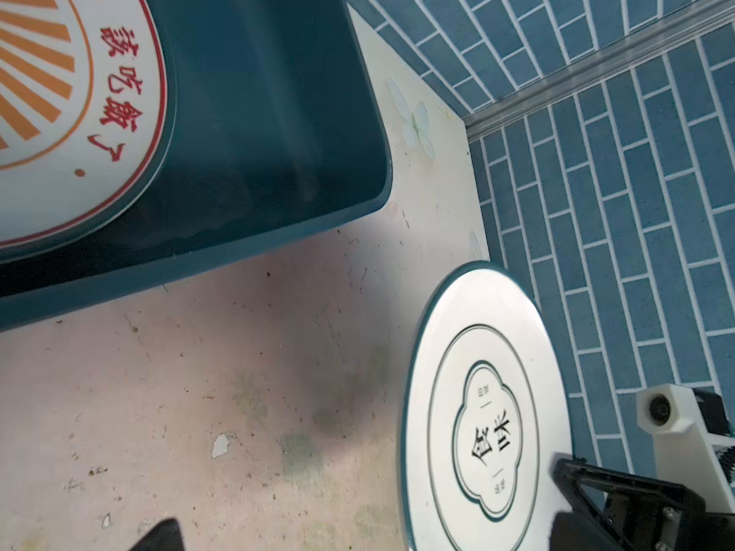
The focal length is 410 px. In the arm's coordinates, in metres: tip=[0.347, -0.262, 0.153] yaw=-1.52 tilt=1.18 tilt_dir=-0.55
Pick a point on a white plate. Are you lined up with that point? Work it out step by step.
White plate: pixel (485, 423)
Where the gripper would land if lowered straight down: (86, 513)
Error right in the image ~ 0.131 m
Error up in the image ~ 0.035 m
Image right, in the arm's axes = (cos(yaw), sin(yaw)) = (cos(-1.52), sin(-1.52)) = (0.051, -0.999)
Image up, in the arm's axes = (-sin(yaw), cos(yaw)) = (0.999, 0.051)
Move = error right * image right + error up * image up = 0.131 * (0.051, -0.999) + 0.035 * (0.999, 0.051) = (0.042, -0.129) m
Target = tip + move = (0.347, -0.262) + (0.042, -0.129) = (0.389, -0.391) m
Length of the move = sqrt(0.042**2 + (-0.129)**2) = 0.136 m
Lined up (within 0.02 m)? 0.136 >= 0.02, so no
